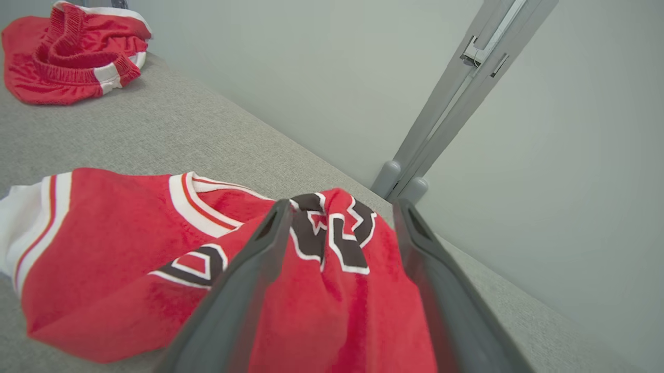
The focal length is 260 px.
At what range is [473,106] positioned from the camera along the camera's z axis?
1.369 ft

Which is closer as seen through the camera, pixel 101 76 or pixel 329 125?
pixel 101 76

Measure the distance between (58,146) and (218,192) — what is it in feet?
0.482

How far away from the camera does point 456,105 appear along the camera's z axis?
429 millimetres

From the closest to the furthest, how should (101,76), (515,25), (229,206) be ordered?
(229,206), (101,76), (515,25)

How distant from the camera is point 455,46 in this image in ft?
1.266

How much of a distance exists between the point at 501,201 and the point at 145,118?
1.847 ft

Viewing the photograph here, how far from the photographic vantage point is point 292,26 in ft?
1.640

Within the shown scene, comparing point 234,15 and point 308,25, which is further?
point 234,15

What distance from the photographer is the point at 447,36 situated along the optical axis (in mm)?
383

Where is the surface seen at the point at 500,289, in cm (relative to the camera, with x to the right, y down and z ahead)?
(19.0, 11.7, 28.4)

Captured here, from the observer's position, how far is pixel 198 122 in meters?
0.291

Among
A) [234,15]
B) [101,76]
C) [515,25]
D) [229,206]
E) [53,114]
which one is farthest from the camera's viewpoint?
[234,15]

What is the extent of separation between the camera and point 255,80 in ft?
2.035

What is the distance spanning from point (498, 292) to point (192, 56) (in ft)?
2.761

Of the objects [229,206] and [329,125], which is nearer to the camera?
[229,206]

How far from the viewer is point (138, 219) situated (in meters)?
0.176

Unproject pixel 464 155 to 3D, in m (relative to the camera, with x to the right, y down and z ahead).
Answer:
(0.241, -0.056, 0.464)

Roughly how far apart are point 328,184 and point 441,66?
28.9 cm

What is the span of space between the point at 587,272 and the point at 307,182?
0.551m

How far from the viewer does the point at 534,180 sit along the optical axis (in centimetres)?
42.4

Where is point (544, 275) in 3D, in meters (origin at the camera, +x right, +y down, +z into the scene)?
(0.426, 0.180, 0.500)

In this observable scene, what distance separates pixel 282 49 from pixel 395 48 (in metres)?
0.246
